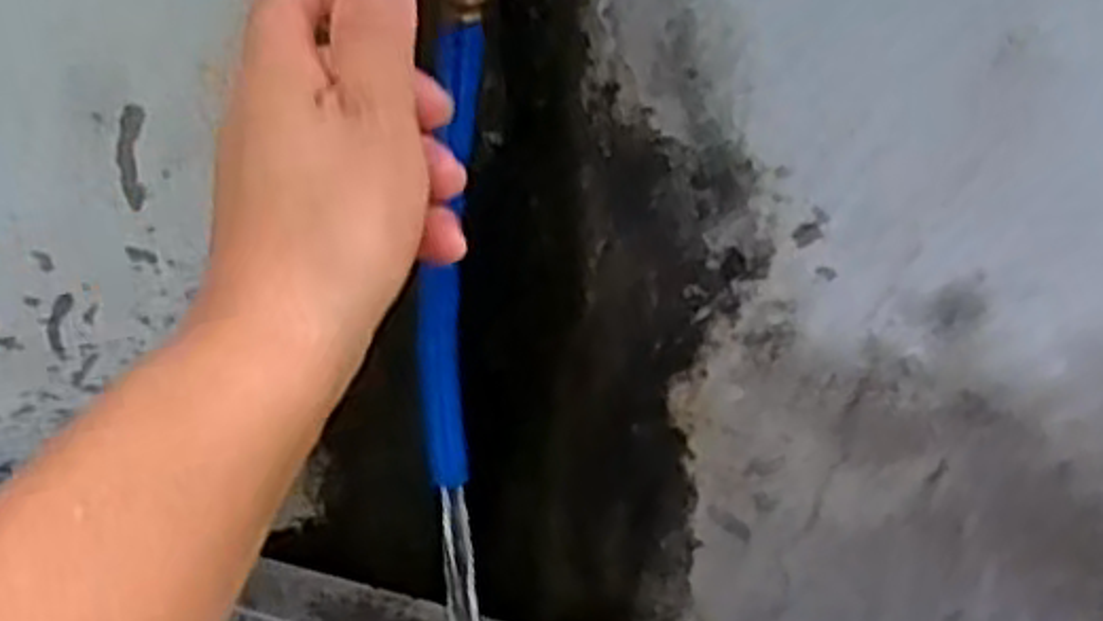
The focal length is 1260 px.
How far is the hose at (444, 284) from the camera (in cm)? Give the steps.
Edge pixels: (456, 23), (438, 488)
Real size: about 17.2 cm
Apparent size = sqrt((456 - 438)^2 + (488 - 23)^2) = 465 px
Depth = focal length * real size / apparent size = 1260 * 17.2 / 465 = 46.6 cm
